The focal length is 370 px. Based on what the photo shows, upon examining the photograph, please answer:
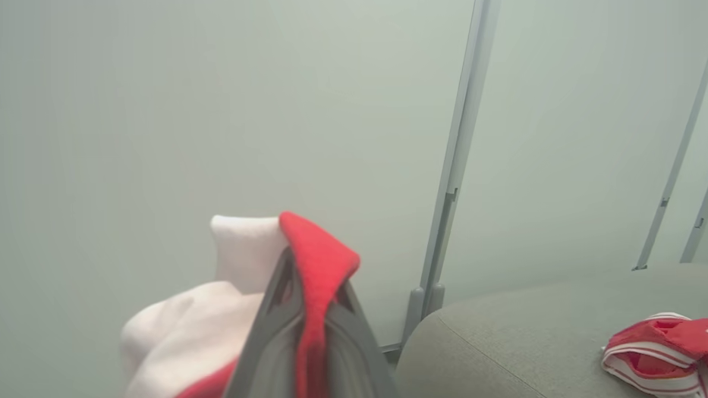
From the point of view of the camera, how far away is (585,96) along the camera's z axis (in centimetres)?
110.7

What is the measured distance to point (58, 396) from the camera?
1.921 ft

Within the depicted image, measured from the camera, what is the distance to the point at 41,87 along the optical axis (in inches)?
19.20

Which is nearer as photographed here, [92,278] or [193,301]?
[193,301]

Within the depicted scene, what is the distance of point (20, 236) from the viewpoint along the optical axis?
0.51m

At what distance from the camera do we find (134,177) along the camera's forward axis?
57.8 centimetres

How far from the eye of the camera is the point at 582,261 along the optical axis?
4.469ft

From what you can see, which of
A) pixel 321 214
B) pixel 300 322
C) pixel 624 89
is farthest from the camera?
pixel 624 89

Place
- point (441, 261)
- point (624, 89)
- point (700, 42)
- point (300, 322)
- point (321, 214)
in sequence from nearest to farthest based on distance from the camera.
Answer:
point (300, 322)
point (321, 214)
point (441, 261)
point (624, 89)
point (700, 42)

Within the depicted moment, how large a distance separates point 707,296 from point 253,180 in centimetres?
95.0

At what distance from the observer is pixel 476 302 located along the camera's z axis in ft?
2.31

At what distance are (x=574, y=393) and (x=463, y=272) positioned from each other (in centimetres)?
61.2

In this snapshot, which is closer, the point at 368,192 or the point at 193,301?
the point at 193,301

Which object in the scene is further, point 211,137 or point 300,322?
point 211,137

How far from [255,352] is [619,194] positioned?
1.58 meters

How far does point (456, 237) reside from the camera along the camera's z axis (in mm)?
1016

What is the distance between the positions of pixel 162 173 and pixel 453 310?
561mm

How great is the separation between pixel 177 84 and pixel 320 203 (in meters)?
0.35

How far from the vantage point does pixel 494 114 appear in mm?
958

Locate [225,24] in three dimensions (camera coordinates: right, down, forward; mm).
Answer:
(-206, -282, 599)

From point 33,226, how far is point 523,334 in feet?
2.54

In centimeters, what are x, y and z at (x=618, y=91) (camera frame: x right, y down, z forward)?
(78.0, -31.7, 117.6)

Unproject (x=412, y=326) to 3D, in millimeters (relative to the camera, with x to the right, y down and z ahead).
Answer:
(160, 349, 1007)
